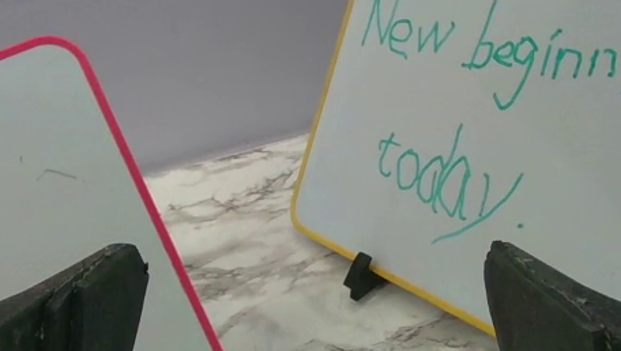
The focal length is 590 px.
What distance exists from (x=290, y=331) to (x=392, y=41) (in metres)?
0.26

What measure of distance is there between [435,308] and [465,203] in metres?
0.10

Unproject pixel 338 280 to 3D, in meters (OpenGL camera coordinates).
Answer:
(0.026, -0.094, -0.525)

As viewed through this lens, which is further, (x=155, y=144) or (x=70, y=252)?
(x=155, y=144)

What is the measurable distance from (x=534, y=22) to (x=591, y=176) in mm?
120

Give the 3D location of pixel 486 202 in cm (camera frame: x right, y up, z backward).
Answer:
(12.7, -1.9, -41.9)

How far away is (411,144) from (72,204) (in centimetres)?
25.7

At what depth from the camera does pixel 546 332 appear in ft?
0.34

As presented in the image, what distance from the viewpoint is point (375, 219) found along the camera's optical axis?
49.5cm

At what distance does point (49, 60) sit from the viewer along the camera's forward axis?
0.39 meters

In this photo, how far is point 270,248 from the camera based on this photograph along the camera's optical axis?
58.7 cm

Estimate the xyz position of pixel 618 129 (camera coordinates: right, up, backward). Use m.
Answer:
(0.191, 0.028, -0.356)

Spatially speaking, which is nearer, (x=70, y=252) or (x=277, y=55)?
(x=70, y=252)

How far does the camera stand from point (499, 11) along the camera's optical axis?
435mm

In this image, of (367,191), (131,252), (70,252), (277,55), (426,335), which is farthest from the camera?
(277,55)

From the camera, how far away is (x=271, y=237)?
1.972 ft

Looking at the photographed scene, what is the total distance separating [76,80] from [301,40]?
0.37 m

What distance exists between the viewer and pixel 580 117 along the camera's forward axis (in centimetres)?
37.5

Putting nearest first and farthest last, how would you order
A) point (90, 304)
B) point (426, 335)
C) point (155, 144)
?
point (90, 304), point (426, 335), point (155, 144)

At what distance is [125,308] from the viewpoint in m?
0.14

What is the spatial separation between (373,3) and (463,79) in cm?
13.4

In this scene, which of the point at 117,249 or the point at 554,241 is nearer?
the point at 117,249

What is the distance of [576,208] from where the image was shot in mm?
368
